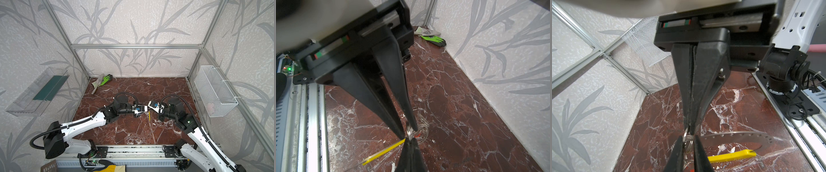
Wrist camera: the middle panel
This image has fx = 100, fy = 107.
Tell me by how much the spot at pixel column 470, row 95 is farther from the camera than the spot at pixel column 340, row 39. (in centimeters)
That's about 44 cm.
Looking at this photo, what's the depth of the spot at pixel column 380, row 17, in centimeters?
I'd say 8 cm.
Which is further off, the spot at pixel column 520, row 49 or the spot at pixel column 397, row 7?
Looks like the spot at pixel column 520, row 49.
